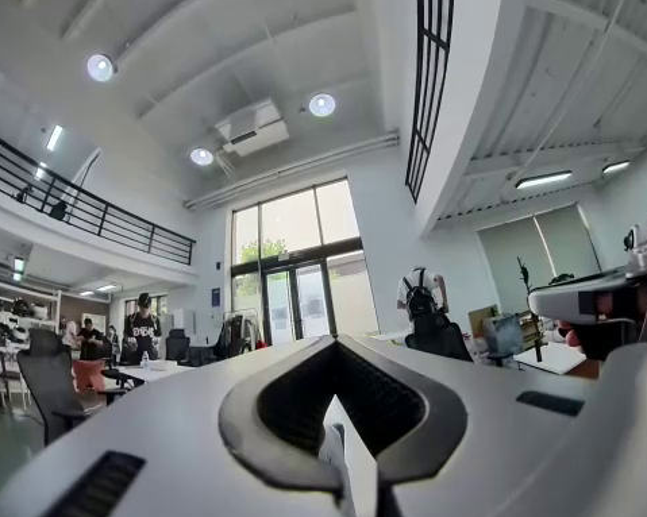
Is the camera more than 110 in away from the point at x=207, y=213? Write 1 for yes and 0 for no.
1
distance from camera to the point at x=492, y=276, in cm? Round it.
324 cm
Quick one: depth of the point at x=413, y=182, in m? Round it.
3.58 m
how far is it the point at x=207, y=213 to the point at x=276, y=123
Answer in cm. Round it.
331 cm
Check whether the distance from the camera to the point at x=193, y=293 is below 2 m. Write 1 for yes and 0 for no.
0
